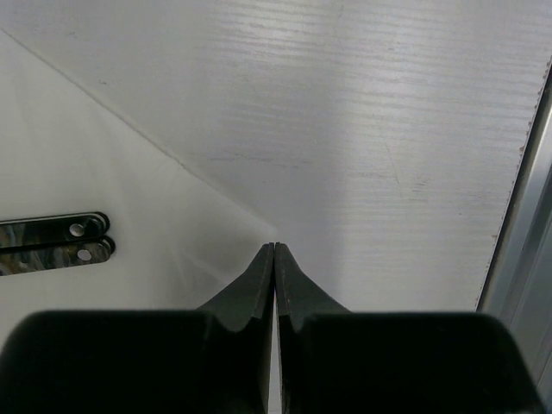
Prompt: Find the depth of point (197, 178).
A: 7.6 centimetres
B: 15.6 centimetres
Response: B: 15.6 centimetres

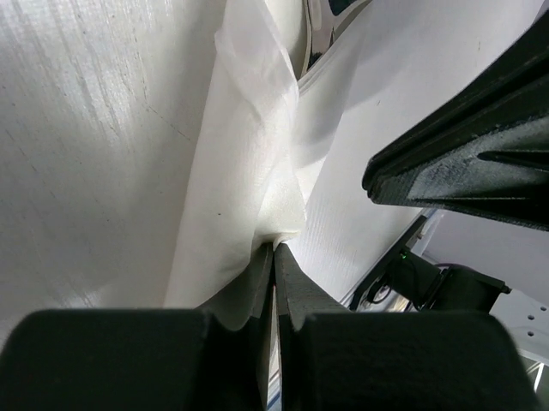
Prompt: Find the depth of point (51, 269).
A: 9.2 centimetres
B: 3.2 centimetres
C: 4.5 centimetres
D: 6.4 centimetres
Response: A: 9.2 centimetres

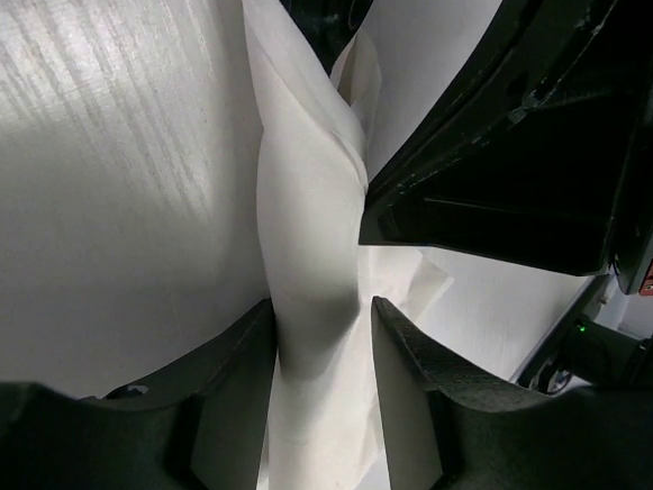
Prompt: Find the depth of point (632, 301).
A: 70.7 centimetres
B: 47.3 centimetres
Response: A: 70.7 centimetres

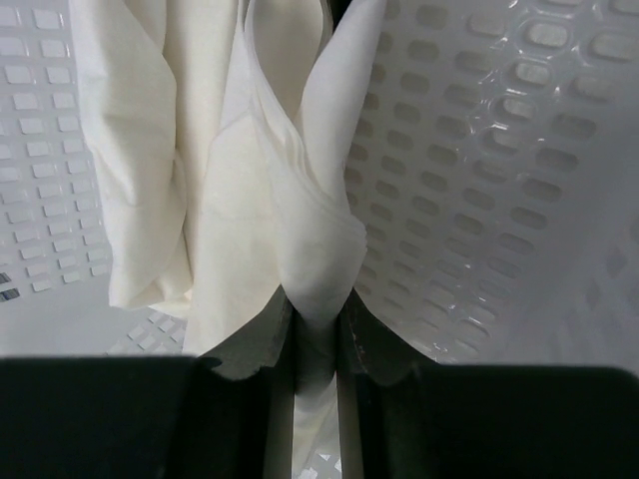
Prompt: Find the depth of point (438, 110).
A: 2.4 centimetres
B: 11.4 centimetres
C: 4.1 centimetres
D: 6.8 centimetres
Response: B: 11.4 centimetres

